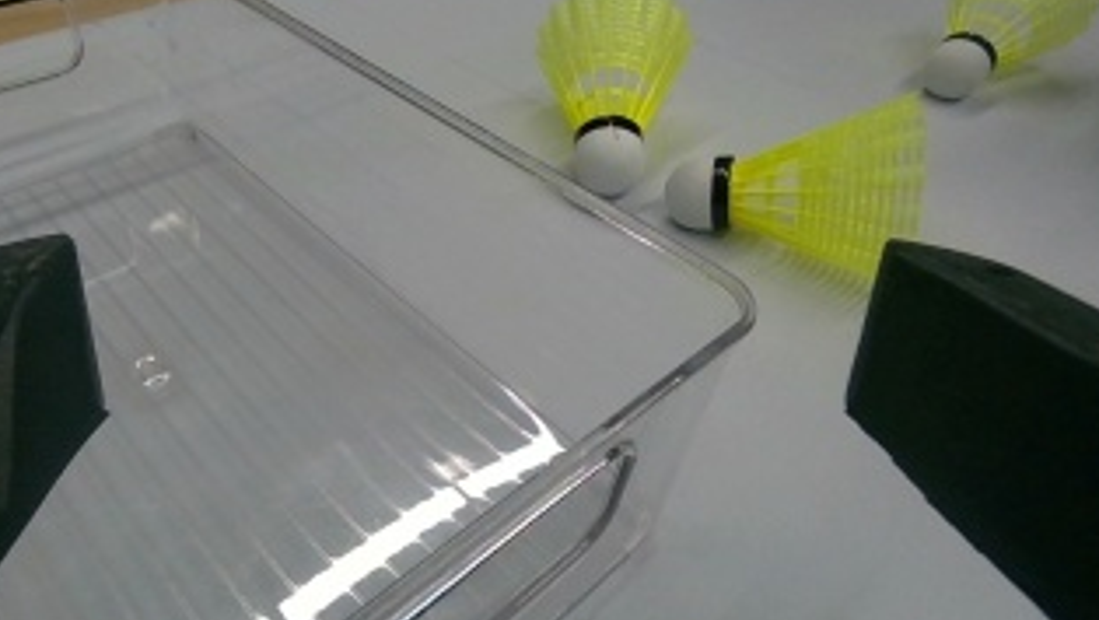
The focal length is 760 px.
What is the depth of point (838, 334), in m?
0.246
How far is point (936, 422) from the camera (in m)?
0.078
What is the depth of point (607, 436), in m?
0.121
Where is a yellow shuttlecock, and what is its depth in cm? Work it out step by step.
Position in the image: (827, 194)
Opposite edges: (788, 140), (830, 267)
Span in pixels = sqrt((830 - 788)^2 + (267 - 140)^2) = 134 px
Real span ≈ 4.5 cm
Depth = focal length * real span / span in pixels = 760 * 4.5 / 134 = 25.5 cm
